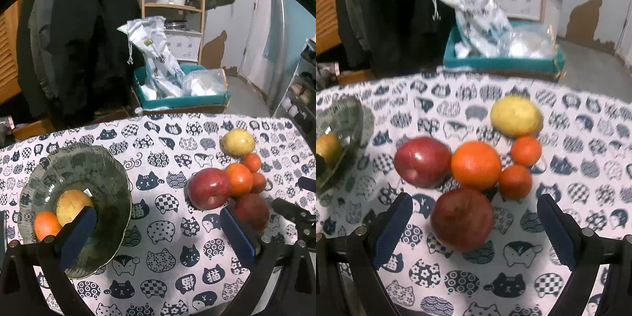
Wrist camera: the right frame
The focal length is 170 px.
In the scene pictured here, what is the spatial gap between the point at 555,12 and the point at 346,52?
1.10 metres

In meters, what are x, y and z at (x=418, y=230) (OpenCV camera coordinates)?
(-0.075, 0.099, 0.214)

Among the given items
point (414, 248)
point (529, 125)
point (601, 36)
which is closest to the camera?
point (414, 248)

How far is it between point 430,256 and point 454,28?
668 millimetres

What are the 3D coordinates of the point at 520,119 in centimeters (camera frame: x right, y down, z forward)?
(6.5, -5.3, 22.9)

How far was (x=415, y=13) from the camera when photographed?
17.00 inches

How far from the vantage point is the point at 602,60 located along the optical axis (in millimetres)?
1017

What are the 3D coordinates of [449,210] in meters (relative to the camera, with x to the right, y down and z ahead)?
(-0.025, 0.054, 0.173)

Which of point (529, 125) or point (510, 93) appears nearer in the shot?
point (529, 125)

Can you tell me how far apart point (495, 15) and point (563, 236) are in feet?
2.11

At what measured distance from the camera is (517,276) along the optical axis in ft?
0.56

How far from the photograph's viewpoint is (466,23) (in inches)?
16.08

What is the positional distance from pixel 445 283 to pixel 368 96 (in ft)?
1.36

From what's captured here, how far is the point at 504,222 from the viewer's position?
218mm

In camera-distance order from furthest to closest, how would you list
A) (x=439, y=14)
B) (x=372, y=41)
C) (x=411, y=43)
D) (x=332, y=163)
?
(x=411, y=43), (x=372, y=41), (x=439, y=14), (x=332, y=163)

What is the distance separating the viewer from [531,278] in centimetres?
16.6

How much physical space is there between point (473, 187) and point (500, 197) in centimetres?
4.9

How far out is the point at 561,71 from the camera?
1.377ft

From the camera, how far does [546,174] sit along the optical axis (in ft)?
0.81

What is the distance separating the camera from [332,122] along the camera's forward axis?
345 millimetres

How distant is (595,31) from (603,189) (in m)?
1.66

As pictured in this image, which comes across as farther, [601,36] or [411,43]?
[601,36]
